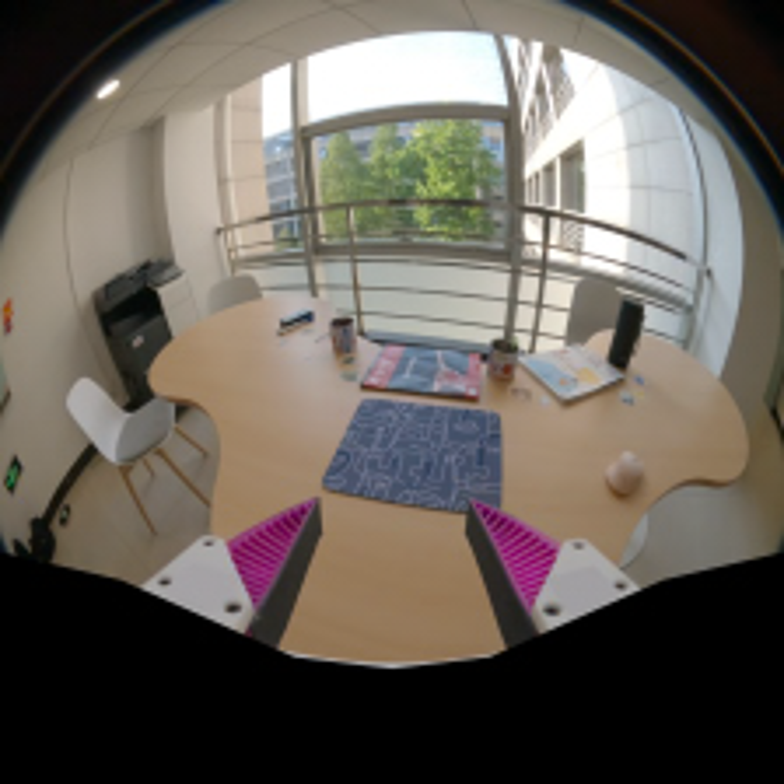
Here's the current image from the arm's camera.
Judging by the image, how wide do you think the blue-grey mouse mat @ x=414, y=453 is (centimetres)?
approx. 29.8 cm
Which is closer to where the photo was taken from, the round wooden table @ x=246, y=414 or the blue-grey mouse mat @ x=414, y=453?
the blue-grey mouse mat
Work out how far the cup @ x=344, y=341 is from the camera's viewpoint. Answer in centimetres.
approx. 85.0 cm
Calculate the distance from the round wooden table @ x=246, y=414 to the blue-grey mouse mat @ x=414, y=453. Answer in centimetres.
approx. 40.9 cm
